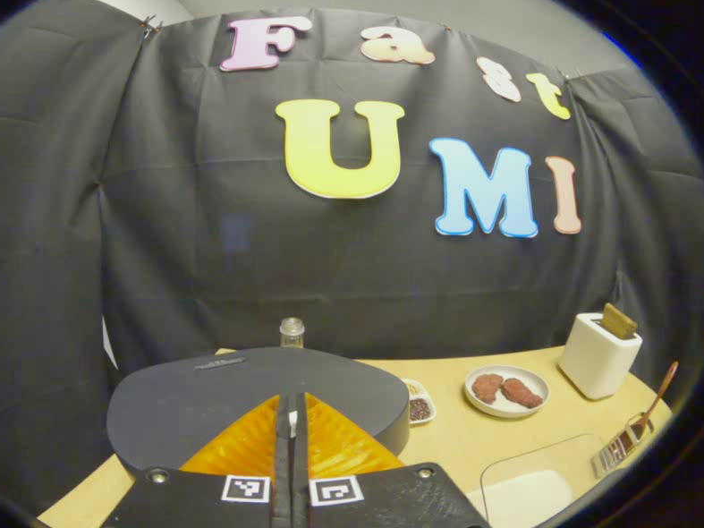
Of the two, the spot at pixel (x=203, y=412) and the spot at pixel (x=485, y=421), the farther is the spot at pixel (x=485, y=421).
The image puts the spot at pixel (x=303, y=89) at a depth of 66.8 cm.
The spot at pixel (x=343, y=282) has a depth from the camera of 73.0 cm.
